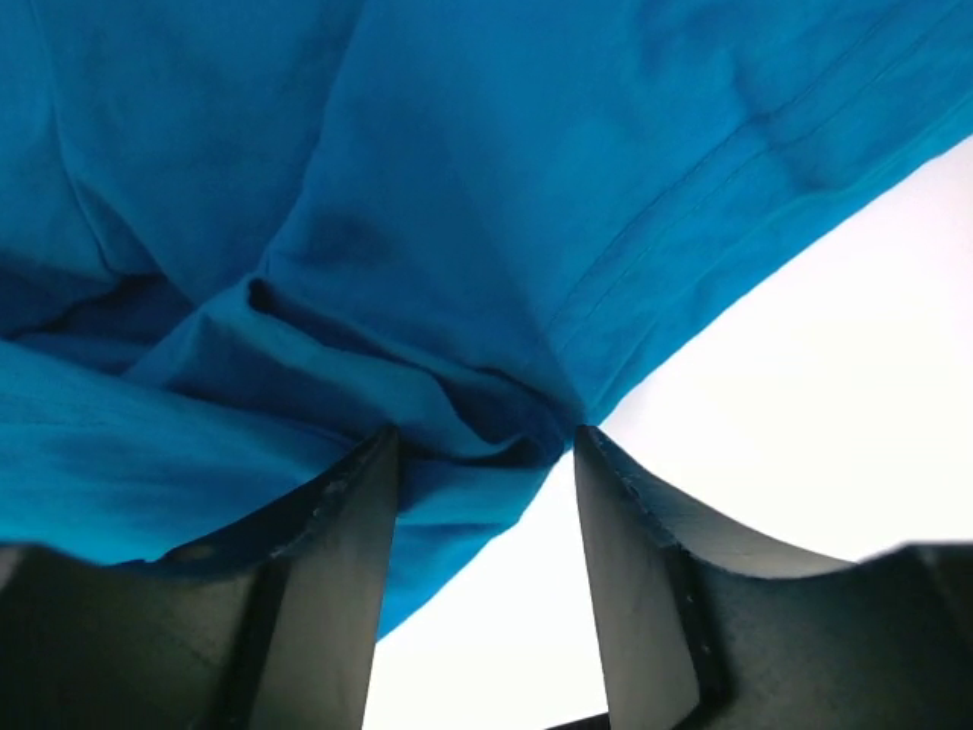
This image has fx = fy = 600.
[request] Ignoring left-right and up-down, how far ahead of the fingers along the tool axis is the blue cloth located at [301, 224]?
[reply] 0.014 m
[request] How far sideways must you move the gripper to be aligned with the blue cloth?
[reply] 0.036 m left
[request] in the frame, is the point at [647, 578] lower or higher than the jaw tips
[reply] lower
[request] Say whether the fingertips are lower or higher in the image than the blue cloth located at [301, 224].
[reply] lower
